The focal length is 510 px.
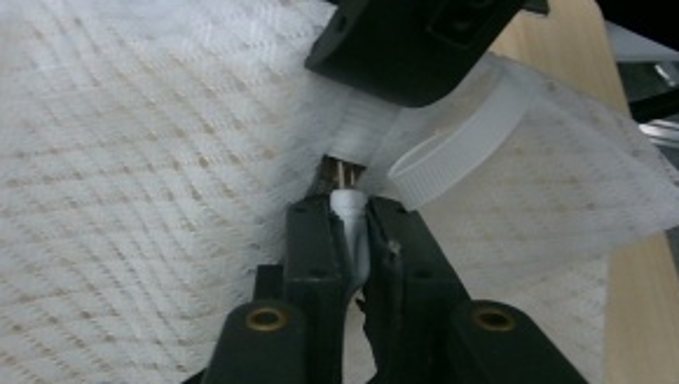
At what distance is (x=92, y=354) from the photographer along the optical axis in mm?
128

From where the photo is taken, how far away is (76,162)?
0.117 metres

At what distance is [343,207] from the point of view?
10.2 centimetres

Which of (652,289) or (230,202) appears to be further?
(652,289)

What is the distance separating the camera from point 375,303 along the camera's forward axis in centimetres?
8.8

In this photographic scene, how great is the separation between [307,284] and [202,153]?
53mm

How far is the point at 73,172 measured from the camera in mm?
118

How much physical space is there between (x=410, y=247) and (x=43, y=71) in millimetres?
92

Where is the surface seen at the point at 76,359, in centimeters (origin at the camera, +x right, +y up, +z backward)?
(-6.9, -4.4, -12.7)

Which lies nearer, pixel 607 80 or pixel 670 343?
pixel 670 343

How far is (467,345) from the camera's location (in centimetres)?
6.2

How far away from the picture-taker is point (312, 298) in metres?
0.075

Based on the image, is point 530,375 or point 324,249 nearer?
point 530,375

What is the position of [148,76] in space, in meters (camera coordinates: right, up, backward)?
(-0.042, 0.025, -0.109)

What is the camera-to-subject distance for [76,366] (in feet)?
0.415

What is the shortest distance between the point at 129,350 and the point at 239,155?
62 millimetres

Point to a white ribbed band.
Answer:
(448, 146)
